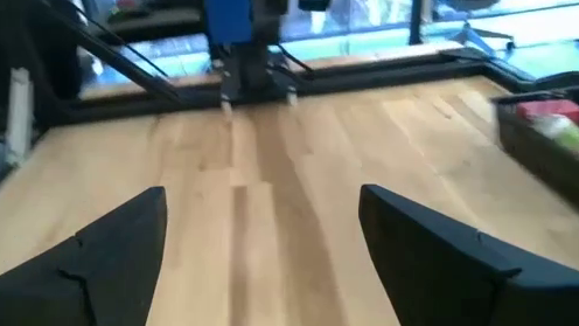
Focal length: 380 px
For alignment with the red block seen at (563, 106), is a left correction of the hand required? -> Nope
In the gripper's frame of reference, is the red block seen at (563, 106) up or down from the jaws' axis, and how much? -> Down 0.052m
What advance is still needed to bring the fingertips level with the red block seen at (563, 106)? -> 0.270m
